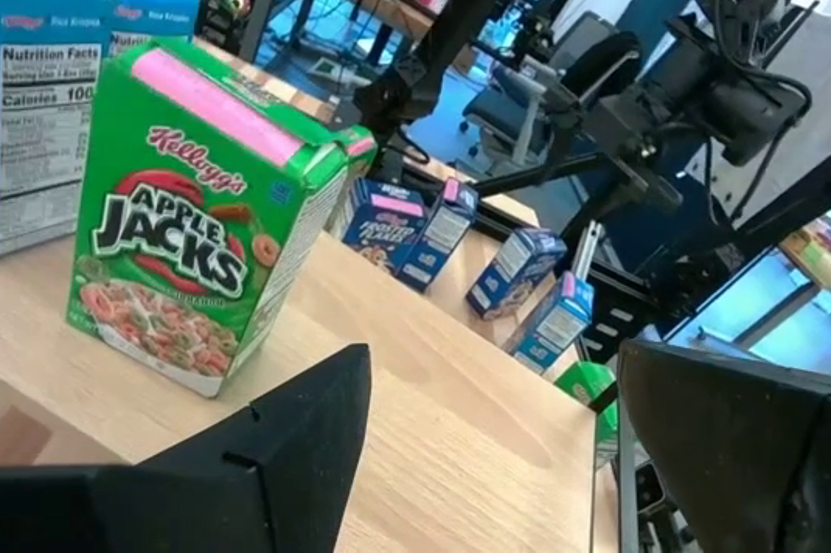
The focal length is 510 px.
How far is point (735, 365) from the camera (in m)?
0.078
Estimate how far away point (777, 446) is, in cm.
6.1
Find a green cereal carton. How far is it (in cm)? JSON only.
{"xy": [219, 170], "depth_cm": 16.0}
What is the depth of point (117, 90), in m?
0.152
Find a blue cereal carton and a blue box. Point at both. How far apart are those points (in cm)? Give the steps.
Blue cereal carton: at (533, 249), depth ≈ 60.4 cm
Blue box: at (378, 226), depth ≈ 50.7 cm
Offset in the image plane ≈ 17.4 cm
Depth offset = 60.4 - 50.7 = 9.7 cm
Distance = sqrt(offset in the image plane^2 + depth offset^2) = sqrt(17.4^2 + 9.7^2) = 19.9 cm
